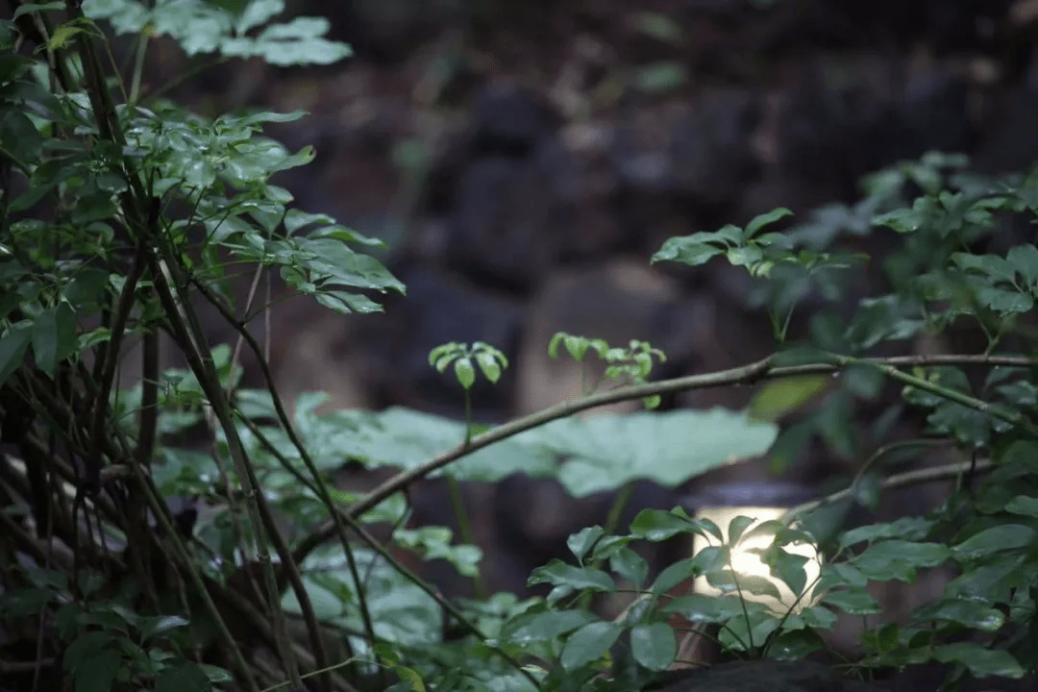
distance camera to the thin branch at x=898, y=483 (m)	1.65
